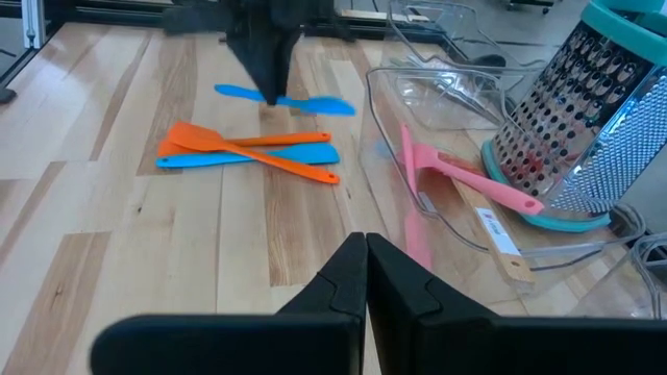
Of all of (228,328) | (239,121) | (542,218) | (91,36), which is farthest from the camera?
(91,36)

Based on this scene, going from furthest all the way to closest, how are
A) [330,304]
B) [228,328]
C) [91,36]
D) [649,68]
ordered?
[91,36], [649,68], [330,304], [228,328]

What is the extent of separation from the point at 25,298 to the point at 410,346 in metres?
0.328

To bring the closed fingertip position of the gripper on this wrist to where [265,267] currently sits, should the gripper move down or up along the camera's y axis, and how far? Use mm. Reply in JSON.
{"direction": "down", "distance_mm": 52}

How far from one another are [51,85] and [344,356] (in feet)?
1.952

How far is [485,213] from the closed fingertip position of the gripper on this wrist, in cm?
18.1

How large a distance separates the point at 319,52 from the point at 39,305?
562 millimetres

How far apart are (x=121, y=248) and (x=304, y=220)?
16.9 centimetres

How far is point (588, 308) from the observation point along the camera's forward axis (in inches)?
12.66

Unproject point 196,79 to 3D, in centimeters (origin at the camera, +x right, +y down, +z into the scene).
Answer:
(-21.4, -16.9, 51.9)

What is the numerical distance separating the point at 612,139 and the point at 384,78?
1.227ft

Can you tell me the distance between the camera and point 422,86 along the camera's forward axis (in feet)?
1.980

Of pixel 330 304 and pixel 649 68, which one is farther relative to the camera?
pixel 649 68

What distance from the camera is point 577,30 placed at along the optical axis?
0.334 m

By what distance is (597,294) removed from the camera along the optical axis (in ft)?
1.098

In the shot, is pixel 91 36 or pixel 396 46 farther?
pixel 396 46

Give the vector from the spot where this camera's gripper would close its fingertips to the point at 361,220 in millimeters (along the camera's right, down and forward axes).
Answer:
(17, 14, 255)

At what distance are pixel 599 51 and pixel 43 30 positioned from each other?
755mm

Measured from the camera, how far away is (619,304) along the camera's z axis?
32.8 centimetres

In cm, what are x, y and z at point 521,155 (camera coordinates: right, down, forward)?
(21.4, -3.9, 38.8)

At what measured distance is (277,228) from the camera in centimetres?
34.1

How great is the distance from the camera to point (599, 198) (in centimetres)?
35.0

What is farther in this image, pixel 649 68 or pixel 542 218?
pixel 542 218

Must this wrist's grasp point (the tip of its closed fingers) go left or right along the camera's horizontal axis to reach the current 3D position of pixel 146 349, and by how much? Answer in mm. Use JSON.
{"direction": "left", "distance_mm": 30}

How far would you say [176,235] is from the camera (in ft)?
1.045

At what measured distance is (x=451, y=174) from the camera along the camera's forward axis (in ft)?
1.150

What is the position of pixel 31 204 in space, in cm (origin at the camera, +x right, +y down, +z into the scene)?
(-29.0, 1.4, 32.1)
